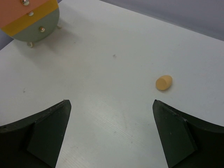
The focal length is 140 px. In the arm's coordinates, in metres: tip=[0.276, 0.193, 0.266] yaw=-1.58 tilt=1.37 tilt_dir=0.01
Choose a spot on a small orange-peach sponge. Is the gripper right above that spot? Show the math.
Small orange-peach sponge: pixel (164, 83)
Spot straight below the gripper: (124, 137)
Error right in the picture ≈ 0.127 m
Error up in the picture ≈ 0.144 m
Picture right, in the arm's axes = (cos(yaw), sin(yaw)) = (cos(-1.58), sin(-1.58)) = (-0.009, -1.000)
Picture up, in the arm's axes = (-sin(yaw), cos(yaw)) = (1.000, -0.009)
Move = error right · picture right + error up · picture up = 0.127 · (-0.009, -1.000) + 0.144 · (1.000, -0.009) = (0.143, -0.128) m
Target = tip + move = (0.276, 0.193) + (0.143, -0.128) = (0.419, 0.065) m
Distance to move = √(0.143² + (-0.128)²) = 0.192 m
Lined up (within 0.02 m)? 0.192 ≥ 0.02, so no
